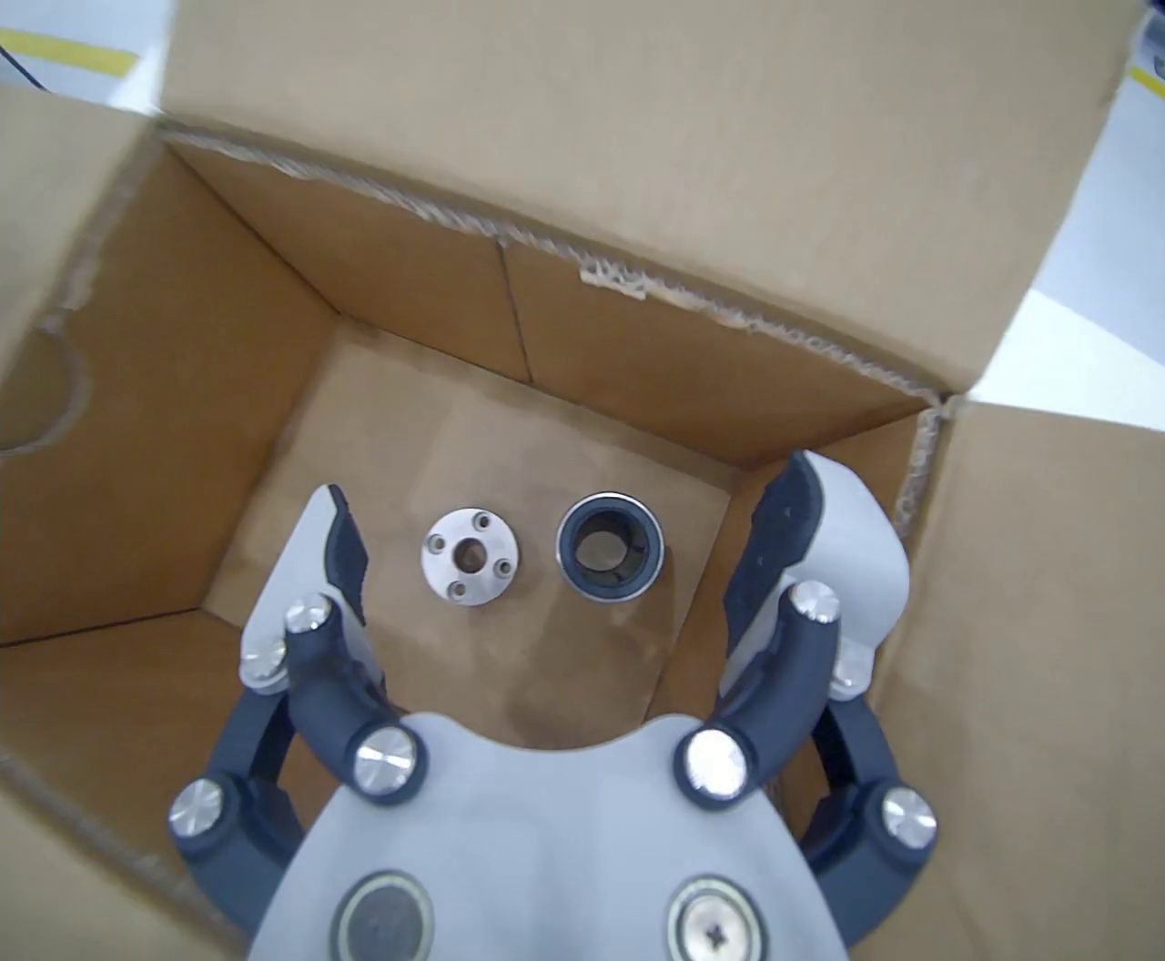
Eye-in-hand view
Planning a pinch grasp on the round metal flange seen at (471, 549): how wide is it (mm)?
About 55 mm, judging by the image.
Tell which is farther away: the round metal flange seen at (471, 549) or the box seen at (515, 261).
The round metal flange is deeper.
